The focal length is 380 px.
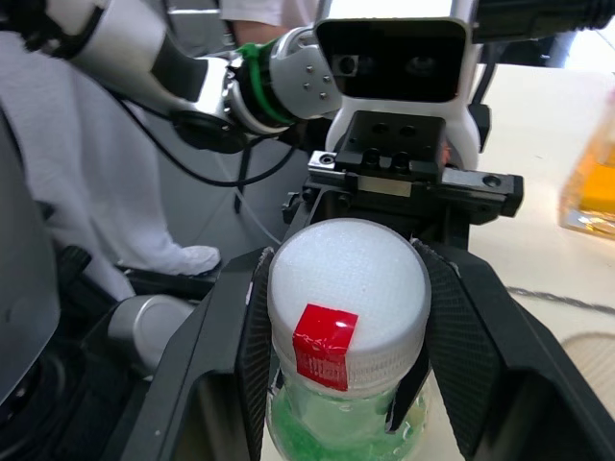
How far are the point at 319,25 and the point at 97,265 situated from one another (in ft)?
2.820

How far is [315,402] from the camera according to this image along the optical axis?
9.8 cm

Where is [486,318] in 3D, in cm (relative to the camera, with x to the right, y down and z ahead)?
(3.0, 1.5, 6.3)

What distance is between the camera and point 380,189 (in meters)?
0.137

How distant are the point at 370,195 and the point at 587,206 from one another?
30.2 centimetres

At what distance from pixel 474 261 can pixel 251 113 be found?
0.241m

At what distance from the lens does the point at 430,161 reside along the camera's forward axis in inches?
5.10

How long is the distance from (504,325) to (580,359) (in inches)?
10.12

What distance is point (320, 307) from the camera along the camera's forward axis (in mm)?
81

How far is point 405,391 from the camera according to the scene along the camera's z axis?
4.24 inches

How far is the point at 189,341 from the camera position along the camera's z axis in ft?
0.211

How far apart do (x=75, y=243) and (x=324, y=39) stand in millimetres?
799

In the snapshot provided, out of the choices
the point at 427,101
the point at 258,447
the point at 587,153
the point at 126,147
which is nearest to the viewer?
the point at 258,447

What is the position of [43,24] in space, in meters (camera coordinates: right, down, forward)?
(-0.150, -0.116, 0.211)

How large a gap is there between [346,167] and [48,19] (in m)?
0.201

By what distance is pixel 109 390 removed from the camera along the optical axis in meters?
0.385

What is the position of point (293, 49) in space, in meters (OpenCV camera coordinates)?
(-0.010, -0.119, 0.250)

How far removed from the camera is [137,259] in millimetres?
1126

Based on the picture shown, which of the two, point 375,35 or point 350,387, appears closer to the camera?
point 350,387

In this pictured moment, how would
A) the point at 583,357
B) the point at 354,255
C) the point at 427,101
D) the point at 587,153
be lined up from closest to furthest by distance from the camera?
the point at 354,255 → the point at 427,101 → the point at 583,357 → the point at 587,153

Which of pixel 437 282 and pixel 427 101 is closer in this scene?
pixel 437 282

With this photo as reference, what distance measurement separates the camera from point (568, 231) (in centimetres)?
34.5

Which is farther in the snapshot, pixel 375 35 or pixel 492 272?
pixel 375 35
